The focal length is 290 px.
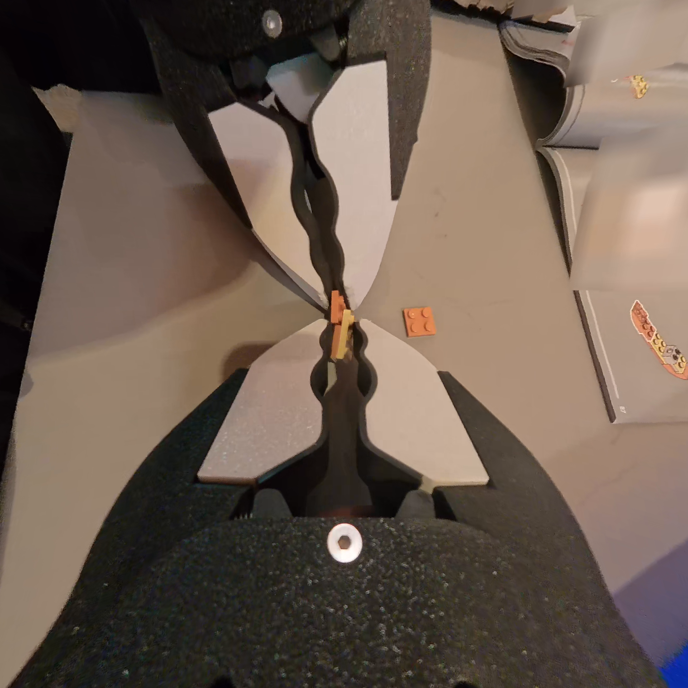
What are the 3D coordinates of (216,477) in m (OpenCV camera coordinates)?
(-0.028, 0.029, 0.063)

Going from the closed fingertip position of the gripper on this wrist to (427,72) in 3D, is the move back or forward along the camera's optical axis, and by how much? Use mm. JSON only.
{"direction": "back", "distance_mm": 53}

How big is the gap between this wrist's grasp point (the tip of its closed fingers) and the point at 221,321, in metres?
0.066

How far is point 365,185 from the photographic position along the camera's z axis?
11.0cm

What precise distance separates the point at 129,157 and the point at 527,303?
0.851ft

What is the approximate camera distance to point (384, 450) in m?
0.070

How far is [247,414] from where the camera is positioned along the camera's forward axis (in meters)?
0.079

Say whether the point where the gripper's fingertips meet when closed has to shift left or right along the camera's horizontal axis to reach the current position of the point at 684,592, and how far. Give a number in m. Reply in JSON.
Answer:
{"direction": "right", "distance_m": 0.162}

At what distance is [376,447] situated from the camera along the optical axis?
70 millimetres

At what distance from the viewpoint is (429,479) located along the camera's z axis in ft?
0.209

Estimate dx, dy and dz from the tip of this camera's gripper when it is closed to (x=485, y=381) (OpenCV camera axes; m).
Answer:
(0.077, 0.030, 0.014)

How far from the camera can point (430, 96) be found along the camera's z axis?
0.708 ft

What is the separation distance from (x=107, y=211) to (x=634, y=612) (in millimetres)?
338

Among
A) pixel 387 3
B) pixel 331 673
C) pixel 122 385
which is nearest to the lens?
pixel 331 673

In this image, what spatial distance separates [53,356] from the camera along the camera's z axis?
5.59 inches

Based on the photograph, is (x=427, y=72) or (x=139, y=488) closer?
(x=139, y=488)

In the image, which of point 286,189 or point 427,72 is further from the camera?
point 286,189

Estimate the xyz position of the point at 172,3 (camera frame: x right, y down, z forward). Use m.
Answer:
(-0.051, -0.101, 0.086)

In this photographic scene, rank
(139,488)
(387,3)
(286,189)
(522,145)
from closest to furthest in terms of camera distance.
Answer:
(139,488)
(387,3)
(286,189)
(522,145)

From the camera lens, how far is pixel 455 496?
0.200ft

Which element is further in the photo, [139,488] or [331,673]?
[139,488]

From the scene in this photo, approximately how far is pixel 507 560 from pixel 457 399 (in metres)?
0.042

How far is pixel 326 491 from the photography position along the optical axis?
5.35 inches

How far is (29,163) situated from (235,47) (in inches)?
5.66

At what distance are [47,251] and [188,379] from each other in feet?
0.361

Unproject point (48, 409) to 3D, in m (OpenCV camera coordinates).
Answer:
(-0.139, 0.031, 0.135)
